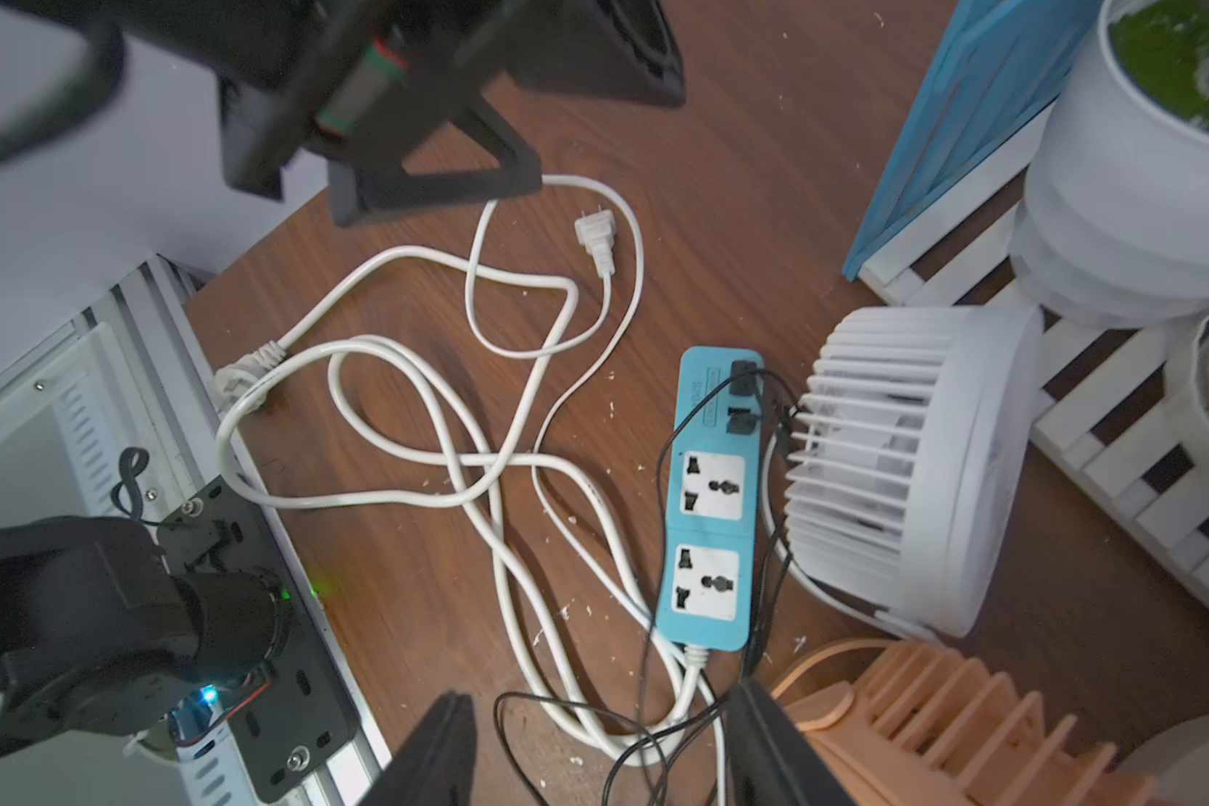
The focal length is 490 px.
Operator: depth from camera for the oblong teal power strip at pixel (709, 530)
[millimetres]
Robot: 264mm.
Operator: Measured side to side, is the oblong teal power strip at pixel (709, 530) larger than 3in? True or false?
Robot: False.
